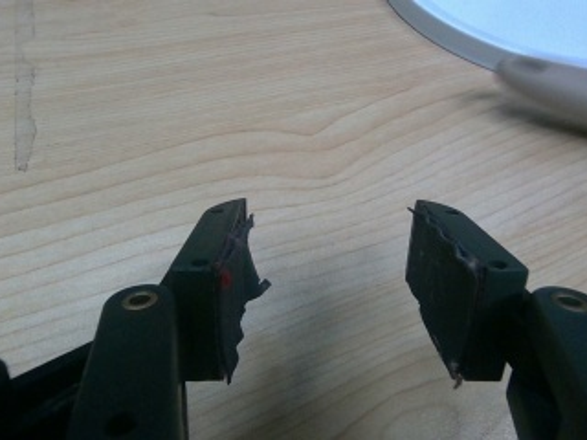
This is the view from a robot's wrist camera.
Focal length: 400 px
The distance from the camera to the surface at (x=400, y=363) is 4.9 inches.
From where the picture was taken, the surface at (x=160, y=81) is about 7.7 inches away.
The camera is separated from the surface at (x=35, y=164) by 6.6 inches.
The surface at (x=160, y=81) and the surface at (x=35, y=164) sit about 2.7 inches from each other.
Between the surface at (x=373, y=90) and the surface at (x=569, y=268), the one that comes first in depth is the surface at (x=569, y=268).
